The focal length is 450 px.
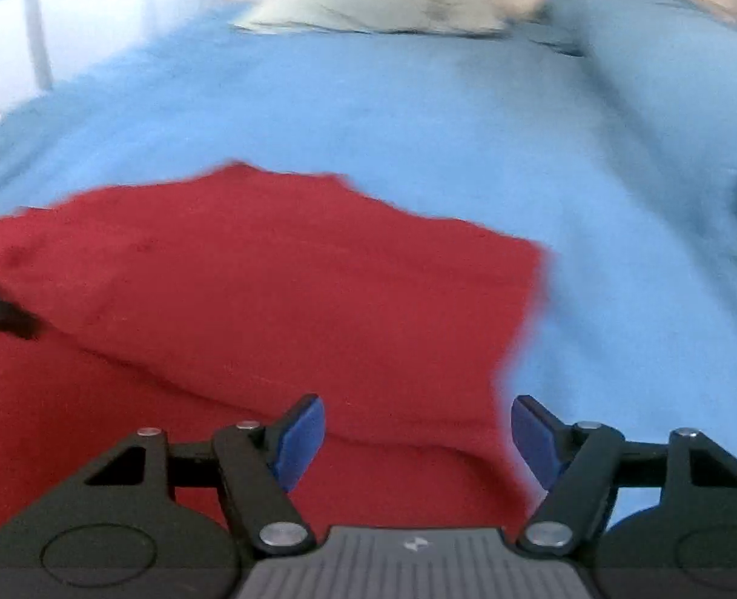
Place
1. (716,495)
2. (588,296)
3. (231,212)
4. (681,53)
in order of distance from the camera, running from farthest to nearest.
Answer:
(681,53) → (231,212) → (588,296) → (716,495)

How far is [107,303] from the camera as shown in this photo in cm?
23.8

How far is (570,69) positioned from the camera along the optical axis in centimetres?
70.4

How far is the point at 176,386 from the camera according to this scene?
202 millimetres

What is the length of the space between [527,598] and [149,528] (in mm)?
54

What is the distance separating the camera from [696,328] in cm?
22.5

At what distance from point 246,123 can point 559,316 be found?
0.393 metres

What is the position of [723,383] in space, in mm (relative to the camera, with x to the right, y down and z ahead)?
(197, 47, 191)

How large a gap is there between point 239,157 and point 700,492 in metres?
0.410

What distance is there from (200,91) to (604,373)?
0.648m

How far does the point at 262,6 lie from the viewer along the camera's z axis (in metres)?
0.982

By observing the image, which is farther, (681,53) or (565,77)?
(565,77)

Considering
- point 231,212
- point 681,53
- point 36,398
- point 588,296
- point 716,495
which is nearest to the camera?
point 716,495

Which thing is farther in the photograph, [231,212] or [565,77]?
[565,77]

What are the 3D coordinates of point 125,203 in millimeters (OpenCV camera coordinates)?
(-203, -79, 328)

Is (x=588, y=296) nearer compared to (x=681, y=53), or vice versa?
(x=588, y=296)

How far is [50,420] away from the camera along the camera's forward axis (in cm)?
17.9

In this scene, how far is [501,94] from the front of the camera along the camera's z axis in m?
0.535

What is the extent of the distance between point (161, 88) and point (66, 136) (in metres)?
0.205

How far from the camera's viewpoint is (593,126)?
1.490ft

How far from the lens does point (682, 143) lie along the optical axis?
34.6cm

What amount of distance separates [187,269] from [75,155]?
0.342 m

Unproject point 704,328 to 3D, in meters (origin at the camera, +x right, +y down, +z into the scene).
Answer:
(0.209, 0.017, 0.224)
